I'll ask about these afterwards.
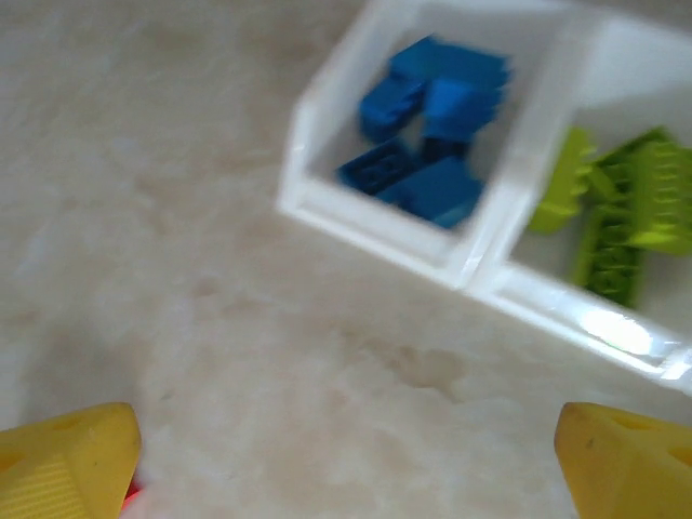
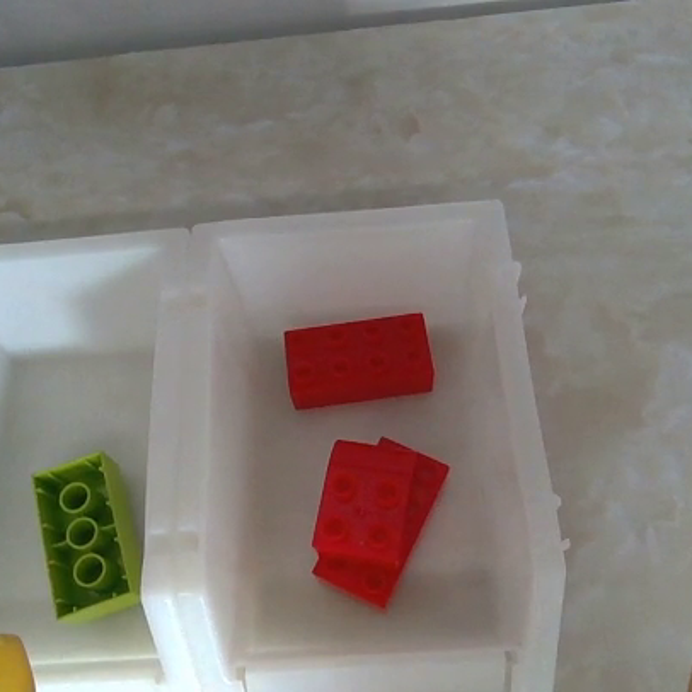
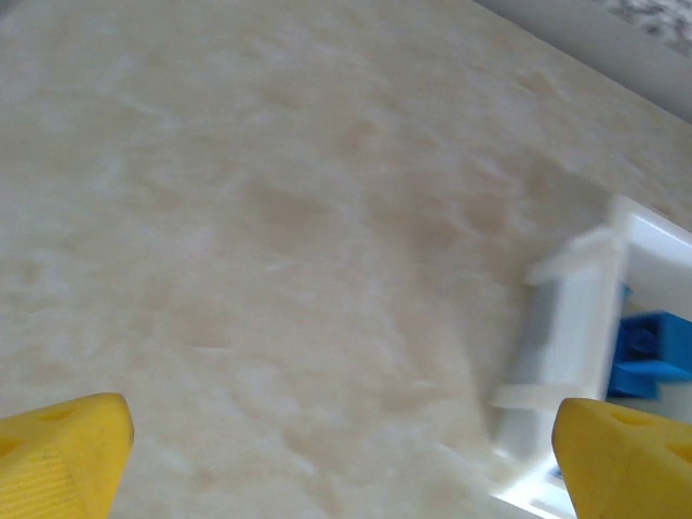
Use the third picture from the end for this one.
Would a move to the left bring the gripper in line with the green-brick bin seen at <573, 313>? no
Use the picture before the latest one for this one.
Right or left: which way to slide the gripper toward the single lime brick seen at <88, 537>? Left, no doubt.
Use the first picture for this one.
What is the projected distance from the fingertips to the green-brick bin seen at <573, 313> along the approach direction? The green-brick bin seen at <573, 313> is 0.120 m ahead.
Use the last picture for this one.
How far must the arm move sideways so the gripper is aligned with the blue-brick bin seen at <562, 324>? Probably 0.135 m to the right.
